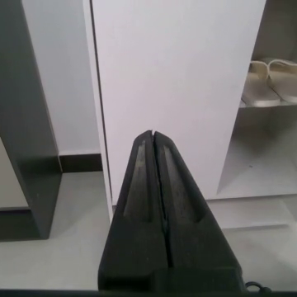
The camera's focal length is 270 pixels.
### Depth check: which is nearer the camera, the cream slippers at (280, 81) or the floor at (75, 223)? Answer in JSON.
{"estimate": "cream slippers"}

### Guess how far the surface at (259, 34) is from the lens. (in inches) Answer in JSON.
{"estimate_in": 29.6}

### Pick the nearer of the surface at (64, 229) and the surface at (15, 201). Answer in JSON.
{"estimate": "surface at (15, 201)"}

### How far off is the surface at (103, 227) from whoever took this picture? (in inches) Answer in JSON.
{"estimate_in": 31.4}

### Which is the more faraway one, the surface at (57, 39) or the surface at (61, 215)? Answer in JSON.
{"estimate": "surface at (61, 215)"}

